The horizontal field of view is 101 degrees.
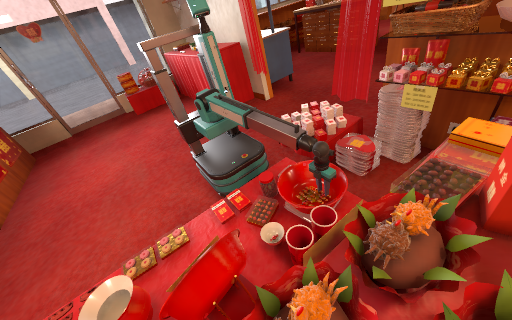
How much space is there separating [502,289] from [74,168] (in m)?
3.634

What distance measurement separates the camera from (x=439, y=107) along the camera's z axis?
4.484 feet

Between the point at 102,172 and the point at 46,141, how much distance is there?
7.527ft

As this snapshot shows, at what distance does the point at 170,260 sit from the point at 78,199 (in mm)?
1709

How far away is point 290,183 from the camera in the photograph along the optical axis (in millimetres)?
1199

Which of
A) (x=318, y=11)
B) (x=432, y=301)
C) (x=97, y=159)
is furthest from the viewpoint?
(x=318, y=11)

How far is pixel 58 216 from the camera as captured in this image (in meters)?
1.976

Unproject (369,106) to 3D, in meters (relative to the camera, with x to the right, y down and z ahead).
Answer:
(1.191, -0.561, 2.211)

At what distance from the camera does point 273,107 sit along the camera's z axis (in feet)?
9.068

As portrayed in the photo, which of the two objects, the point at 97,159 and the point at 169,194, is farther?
the point at 97,159

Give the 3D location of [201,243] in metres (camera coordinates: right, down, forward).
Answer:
(-0.290, 0.445, 1.123)

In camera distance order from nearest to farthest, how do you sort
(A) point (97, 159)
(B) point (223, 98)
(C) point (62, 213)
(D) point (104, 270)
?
(B) point (223, 98) → (D) point (104, 270) → (C) point (62, 213) → (A) point (97, 159)

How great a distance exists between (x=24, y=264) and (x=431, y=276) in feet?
8.071

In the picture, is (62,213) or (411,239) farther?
(62,213)

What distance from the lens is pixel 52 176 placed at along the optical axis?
2.702 metres

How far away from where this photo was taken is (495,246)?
457 mm

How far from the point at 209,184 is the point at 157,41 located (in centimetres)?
109.3

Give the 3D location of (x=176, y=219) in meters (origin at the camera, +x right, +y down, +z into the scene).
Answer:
(-0.598, 0.447, 1.585)

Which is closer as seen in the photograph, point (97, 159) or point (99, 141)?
point (97, 159)

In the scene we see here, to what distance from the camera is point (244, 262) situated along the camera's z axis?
0.775 m

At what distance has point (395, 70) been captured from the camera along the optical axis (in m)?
1.275

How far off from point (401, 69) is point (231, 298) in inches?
58.52

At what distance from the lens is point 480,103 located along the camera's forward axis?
1198 mm
